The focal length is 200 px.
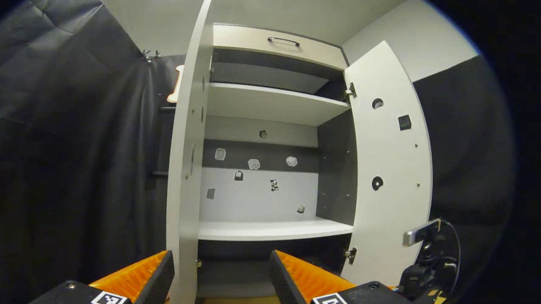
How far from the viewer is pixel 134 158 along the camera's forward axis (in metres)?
0.760

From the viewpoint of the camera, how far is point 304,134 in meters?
0.803

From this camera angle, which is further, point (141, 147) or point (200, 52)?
point (141, 147)

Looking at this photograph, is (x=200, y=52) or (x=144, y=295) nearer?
(x=144, y=295)

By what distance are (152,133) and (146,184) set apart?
292mm

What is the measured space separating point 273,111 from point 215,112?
216 millimetres

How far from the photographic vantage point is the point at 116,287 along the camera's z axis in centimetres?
5.5

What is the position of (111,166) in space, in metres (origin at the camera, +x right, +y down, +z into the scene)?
(-0.676, 0.056, 0.630)

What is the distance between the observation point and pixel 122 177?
67.9 centimetres

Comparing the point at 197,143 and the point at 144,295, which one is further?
the point at 197,143

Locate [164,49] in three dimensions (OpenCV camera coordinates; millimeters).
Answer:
(-643, -812, 998)

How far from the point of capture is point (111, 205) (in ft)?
1.921

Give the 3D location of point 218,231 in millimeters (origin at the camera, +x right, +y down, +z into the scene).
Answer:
(-121, 221, 427)

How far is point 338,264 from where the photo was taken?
0.512m

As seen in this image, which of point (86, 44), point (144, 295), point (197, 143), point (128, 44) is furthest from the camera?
point (128, 44)

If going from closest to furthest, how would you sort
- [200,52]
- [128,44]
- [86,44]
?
[200,52]
[86,44]
[128,44]

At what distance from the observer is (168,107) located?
34.74 inches

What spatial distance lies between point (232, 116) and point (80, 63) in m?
0.640

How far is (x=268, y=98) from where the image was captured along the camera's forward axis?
0.600 metres

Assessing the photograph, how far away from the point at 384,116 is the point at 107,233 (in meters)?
1.089

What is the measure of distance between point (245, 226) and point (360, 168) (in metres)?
0.392

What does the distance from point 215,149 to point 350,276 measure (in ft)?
2.242

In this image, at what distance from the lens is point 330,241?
0.598 m
